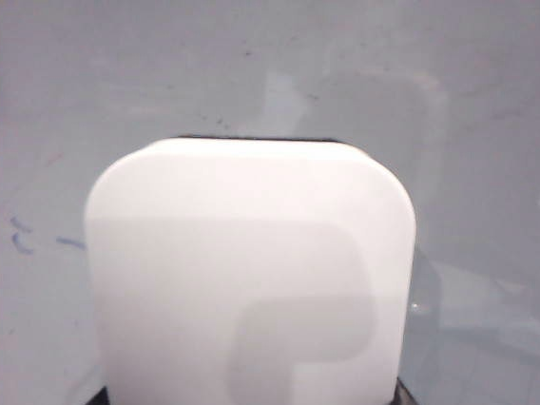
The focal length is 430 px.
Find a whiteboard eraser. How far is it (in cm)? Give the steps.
Location: (249, 295)
Edges: (95, 297), (407, 297)
Span in the image = 407 − 95 = 312 px
True span ≈ 5.3 cm
Distance = focal length × true span ÷ span in the image = 430 × 5.3 ÷ 312 = 7.3 cm
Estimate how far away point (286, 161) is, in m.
0.07
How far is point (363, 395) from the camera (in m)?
0.08
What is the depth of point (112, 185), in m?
0.07
